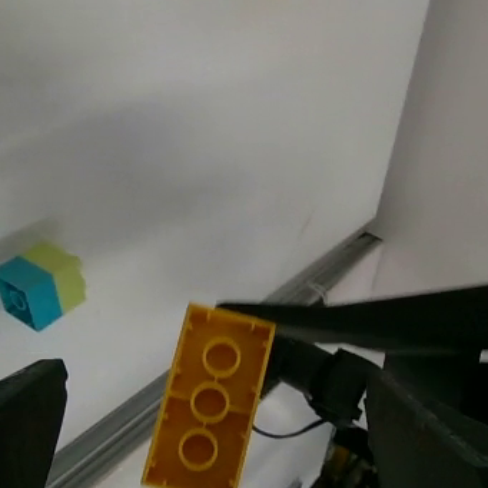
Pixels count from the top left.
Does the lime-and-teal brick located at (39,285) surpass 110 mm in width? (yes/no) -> no
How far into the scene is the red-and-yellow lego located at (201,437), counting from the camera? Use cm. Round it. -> 19 cm
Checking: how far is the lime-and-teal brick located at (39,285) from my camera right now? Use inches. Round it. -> 12 in
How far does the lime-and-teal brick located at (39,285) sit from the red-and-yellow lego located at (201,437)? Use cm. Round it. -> 17 cm
